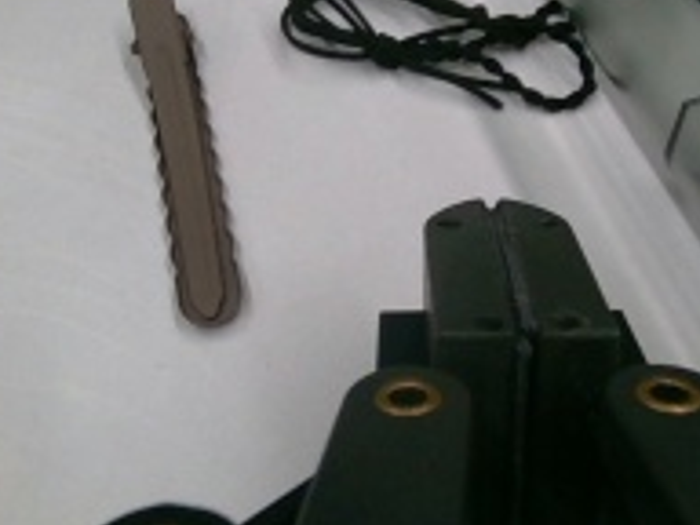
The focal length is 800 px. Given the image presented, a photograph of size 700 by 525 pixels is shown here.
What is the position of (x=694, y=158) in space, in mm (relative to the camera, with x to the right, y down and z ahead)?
(59, -18, 129)

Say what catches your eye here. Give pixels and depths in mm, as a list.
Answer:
- clip (187, 151): 157 mm

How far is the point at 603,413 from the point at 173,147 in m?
0.112

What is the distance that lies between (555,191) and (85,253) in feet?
0.291

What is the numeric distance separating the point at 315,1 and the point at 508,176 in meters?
0.064

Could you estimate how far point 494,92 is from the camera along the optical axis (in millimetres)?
164

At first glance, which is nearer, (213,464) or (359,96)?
(213,464)

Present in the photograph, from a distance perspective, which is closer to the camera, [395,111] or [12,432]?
[12,432]

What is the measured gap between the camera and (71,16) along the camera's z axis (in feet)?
0.612

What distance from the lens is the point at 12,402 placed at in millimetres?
137

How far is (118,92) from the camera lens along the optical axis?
0.172 metres

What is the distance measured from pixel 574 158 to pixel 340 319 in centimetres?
5.7

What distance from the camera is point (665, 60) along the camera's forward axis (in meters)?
0.127

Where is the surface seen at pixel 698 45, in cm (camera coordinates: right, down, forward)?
(5.3, -3.3, 11.5)

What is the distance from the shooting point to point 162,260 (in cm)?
14.9

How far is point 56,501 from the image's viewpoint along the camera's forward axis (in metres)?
0.127

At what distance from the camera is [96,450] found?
13.1cm

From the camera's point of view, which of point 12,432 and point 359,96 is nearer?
point 12,432
